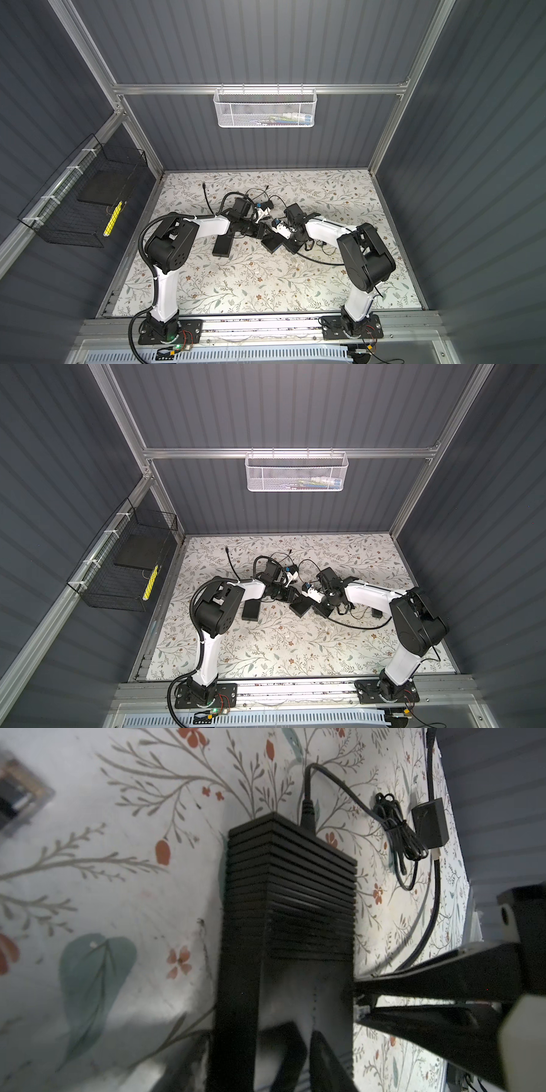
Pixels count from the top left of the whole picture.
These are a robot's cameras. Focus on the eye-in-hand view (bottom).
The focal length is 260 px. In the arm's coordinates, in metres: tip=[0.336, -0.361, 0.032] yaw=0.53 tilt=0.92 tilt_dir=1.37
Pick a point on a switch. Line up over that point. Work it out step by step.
Switch: pixel (309, 894)
Going straight down, the gripper lands at: (258, 1048)
Gap right in the picture ≈ 0.019 m
Gap up in the picture ≈ 0.055 m
Picture right, in the arm's axes = (cos(yaw), sin(yaw)) = (cos(0.53), sin(0.53)) = (0.863, 0.506)
Picture up, in the arm's axes = (-sin(yaw), cos(yaw)) = (-0.506, 0.863)
Move = gap right * picture right + gap up * picture up = 0.019 * (0.863, 0.506) + 0.055 * (-0.506, 0.863) = (-0.011, 0.057) m
Target = tip + move = (0.336, -0.361) + (-0.011, 0.057) = (0.325, -0.304) m
Distance to move = sqrt((-0.011)^2 + 0.057^2) = 0.058 m
Lined up before the move (within 0.02 m)? 0.058 >= 0.02, so no
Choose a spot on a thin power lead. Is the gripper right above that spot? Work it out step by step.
Thin power lead: pixel (307, 788)
Going straight down, the gripper lands at: (258, 1048)
Gap right in the picture ≈ 0.049 m
Gap up in the picture ≈ 0.123 m
Picture right, in the arm's axes = (cos(yaw), sin(yaw)) = (cos(0.53), sin(0.53)) = (0.863, 0.506)
Picture up, in the arm's axes = (-sin(yaw), cos(yaw)) = (-0.506, 0.863)
Move = gap right * picture right + gap up * picture up = 0.049 * (0.863, 0.506) + 0.123 * (-0.506, 0.863) = (-0.020, 0.131) m
Target = tip + move = (0.336, -0.361) + (-0.020, 0.131) = (0.316, -0.230) m
Distance to move = sqrt((-0.020)^2 + 0.131^2) = 0.133 m
Lined up (within 0.02 m)? 0.133 >= 0.02, so no
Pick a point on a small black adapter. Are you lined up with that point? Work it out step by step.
Small black adapter: pixel (427, 826)
Going straight down, the gripper lands at: (258, 1048)
Gap right in the picture ≈ 0.260 m
Gap up in the picture ≈ 0.162 m
Picture right, in the arm's axes = (cos(yaw), sin(yaw)) = (cos(0.53), sin(0.53)) = (0.863, 0.506)
Picture up, in the arm's axes = (-sin(yaw), cos(yaw)) = (-0.506, 0.863)
Move = gap right * picture right + gap up * picture up = 0.260 * (0.863, 0.506) + 0.162 * (-0.506, 0.863) = (0.142, 0.271) m
Target = tip + move = (0.336, -0.361) + (0.142, 0.271) = (0.478, -0.090) m
Distance to move = sqrt(0.142^2 + 0.271^2) = 0.306 m
Lined up (within 0.02 m)? 0.306 >= 0.02, so no
